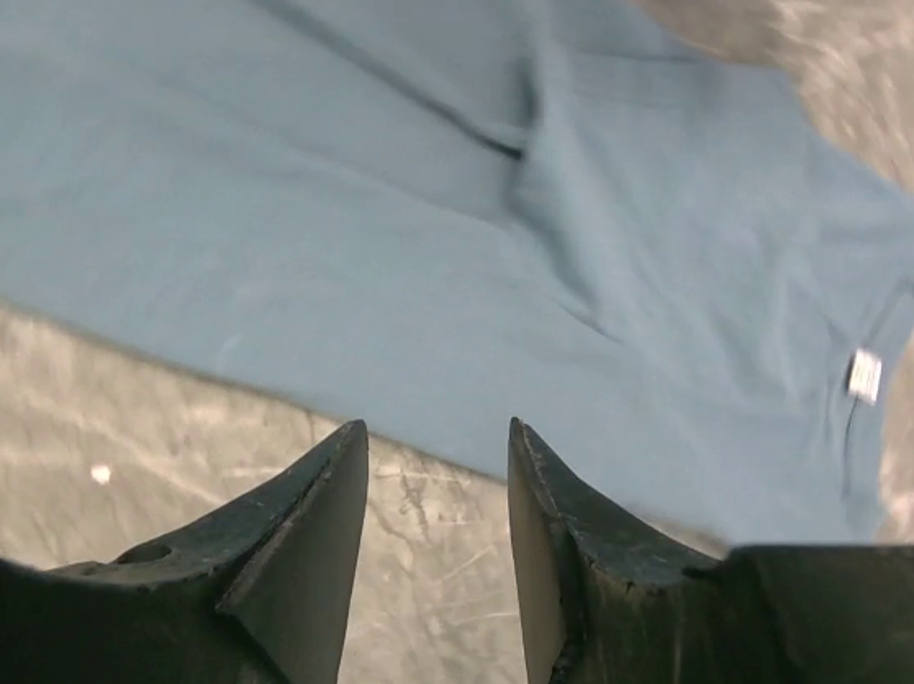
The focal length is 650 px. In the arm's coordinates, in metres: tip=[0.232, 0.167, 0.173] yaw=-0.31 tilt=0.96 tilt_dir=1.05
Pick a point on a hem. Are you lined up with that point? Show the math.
Hem: pixel (415, 437)
Going straight down, the gripper lands at: (351, 413)
Offset right in the picture ≈ 0.031 m
Offset up in the picture ≈ -0.012 m
Picture right, in the arm's axes = (cos(yaw), sin(yaw)) = (cos(-0.31), sin(-0.31)) = (0.952, -0.305)
Picture up, in the arm's axes = (-sin(yaw), cos(yaw)) = (0.305, 0.952)
Move = offset right × picture right + offset up × picture up = 0.031 × (0.952, -0.305) + (-0.012) × (0.305, 0.952) = (0.026, -0.021) m
Goal = tip + move = (0.232, 0.167) + (0.026, -0.021) = (0.258, 0.146) m
Length of the move = √(0.026² + (-0.021)²) = 0.033 m
Lined up (within 0.02 m)? 0.033 ≥ 0.02, so no
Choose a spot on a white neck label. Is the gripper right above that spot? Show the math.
White neck label: pixel (864, 373)
Going straight down, the gripper lands at: (351, 413)
Offset right in the picture ≈ 0.323 m
Offset up in the picture ≈ 0.023 m
Picture right, in the arm's axes = (cos(yaw), sin(yaw)) = (cos(-0.31), sin(-0.31)) = (0.952, -0.305)
Picture up, in the arm's axes = (-sin(yaw), cos(yaw)) = (0.305, 0.952)
Move = offset right × picture right + offset up × picture up = 0.323 × (0.952, -0.305) + 0.023 × (0.305, 0.952) = (0.315, -0.077) m
Goal = tip + move = (0.232, 0.167) + (0.315, -0.077) = (0.547, 0.090) m
Length of the move = √(0.315² + (-0.077)²) = 0.324 m
Lined up (within 0.02 m)? 0.324 ≥ 0.02, so no
